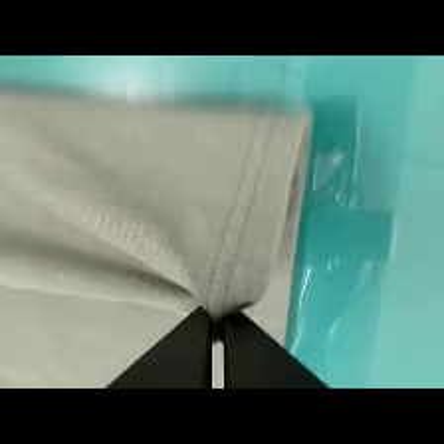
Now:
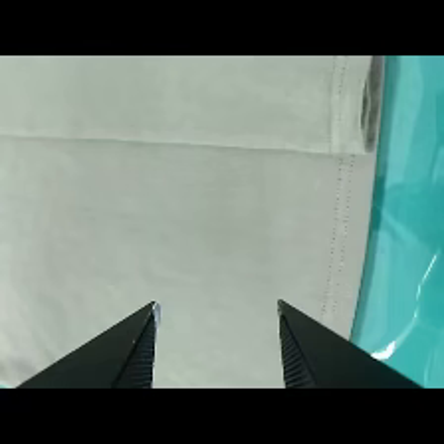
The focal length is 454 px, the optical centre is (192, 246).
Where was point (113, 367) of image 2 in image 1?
on the gripper
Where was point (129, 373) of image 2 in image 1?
on the gripper
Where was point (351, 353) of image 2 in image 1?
on the gripper
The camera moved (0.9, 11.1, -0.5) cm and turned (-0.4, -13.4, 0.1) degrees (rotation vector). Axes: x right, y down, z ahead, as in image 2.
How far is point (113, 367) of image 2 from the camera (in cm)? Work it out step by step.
Match in image 1: it moves with the camera, so can't triangulate
Estimated depth ≈ 11.6 cm
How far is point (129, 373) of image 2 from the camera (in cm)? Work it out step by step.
Match in image 1: it moves with the camera, so can't triangulate
Estimated depth ≈ 12.9 cm
